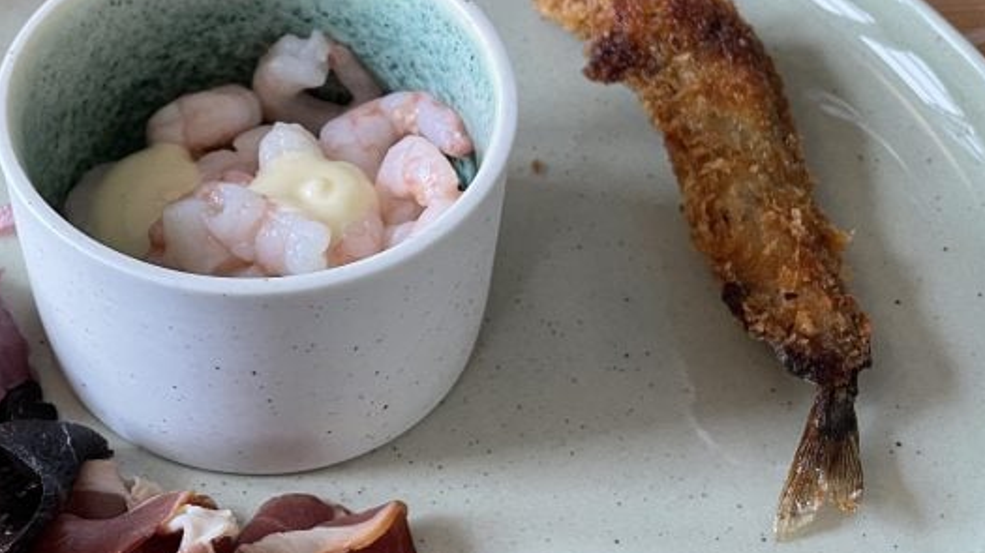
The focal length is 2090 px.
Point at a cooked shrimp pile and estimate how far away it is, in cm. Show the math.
Pixel: (278, 169)
Edge pixels: (68, 212), (468, 132)
Size in the image = √((468 - 68)² + (212 - 132)²) = 408 px
Physical size ≈ 6.5 cm
Depth = focal length × physical size / size in the image = 2090 × 6.5 / 408 = 33.3 cm
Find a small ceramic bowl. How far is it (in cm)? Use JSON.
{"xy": [250, 327], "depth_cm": 30.7}
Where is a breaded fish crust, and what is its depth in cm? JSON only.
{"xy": [738, 192], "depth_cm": 34.8}
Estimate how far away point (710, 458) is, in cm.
33.4
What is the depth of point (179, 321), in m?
0.309
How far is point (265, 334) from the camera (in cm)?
30.8
